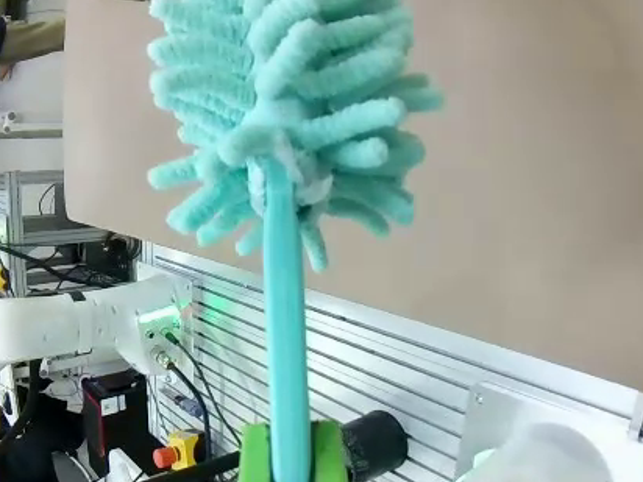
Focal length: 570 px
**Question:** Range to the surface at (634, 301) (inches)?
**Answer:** 12.9

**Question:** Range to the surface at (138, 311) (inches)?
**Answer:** 38.8

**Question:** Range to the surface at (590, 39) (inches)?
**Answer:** 13.1

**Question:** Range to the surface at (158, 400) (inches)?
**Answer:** 45.0

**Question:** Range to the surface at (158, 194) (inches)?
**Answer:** 31.0

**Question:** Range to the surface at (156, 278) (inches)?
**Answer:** 41.5

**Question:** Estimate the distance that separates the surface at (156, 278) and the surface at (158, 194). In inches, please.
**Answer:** 12.3

